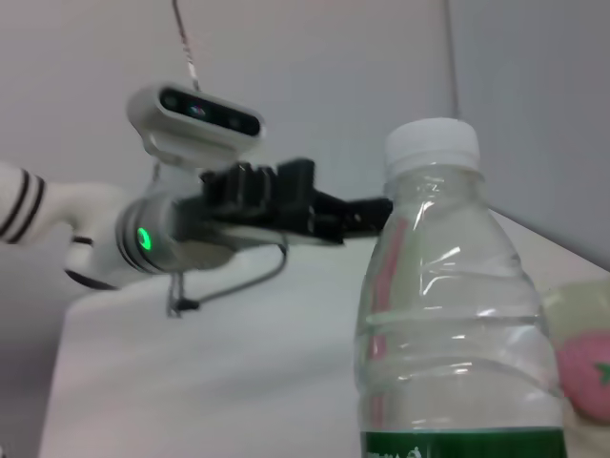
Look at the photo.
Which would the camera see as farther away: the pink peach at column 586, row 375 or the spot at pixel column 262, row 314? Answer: That's the spot at pixel column 262, row 314.
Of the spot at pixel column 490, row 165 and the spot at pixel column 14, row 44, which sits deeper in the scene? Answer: The spot at pixel column 490, row 165.
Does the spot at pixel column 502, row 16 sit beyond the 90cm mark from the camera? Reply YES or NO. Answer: NO.
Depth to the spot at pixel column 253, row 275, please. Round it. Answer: I'd say 76cm.
